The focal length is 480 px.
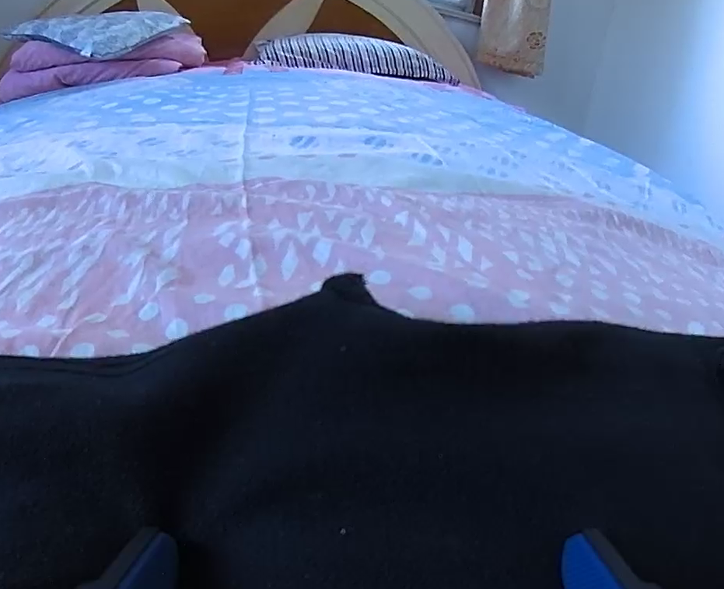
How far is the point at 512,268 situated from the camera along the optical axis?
23.2 cm

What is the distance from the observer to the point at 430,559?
86 mm

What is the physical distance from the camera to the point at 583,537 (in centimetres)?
8.2

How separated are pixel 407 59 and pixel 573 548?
1544 mm

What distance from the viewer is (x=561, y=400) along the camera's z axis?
0.124m

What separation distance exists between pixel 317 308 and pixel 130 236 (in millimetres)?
161

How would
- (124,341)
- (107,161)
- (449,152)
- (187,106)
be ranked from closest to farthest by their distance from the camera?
(124,341), (107,161), (449,152), (187,106)

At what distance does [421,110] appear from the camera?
0.769 meters

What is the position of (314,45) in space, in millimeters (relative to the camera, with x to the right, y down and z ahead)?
(-148, -809, 1380)

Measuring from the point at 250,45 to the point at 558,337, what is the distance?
1.746m

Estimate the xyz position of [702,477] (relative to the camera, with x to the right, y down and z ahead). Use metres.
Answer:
(0.102, 0.048, 0.107)

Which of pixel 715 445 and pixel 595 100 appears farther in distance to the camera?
pixel 595 100

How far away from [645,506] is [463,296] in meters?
0.115

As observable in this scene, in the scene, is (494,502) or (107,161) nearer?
(494,502)

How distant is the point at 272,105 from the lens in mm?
640

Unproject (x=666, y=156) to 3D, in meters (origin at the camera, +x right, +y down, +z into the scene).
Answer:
(1.201, -0.626, 1.593)

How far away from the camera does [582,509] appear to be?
0.097 m

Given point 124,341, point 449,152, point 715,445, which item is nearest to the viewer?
point 715,445

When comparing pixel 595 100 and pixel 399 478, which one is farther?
pixel 595 100

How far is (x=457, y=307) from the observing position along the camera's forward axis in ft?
0.617

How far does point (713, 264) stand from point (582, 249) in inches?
7.42

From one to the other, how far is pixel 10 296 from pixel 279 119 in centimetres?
41.9

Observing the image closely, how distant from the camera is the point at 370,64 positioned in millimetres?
1387
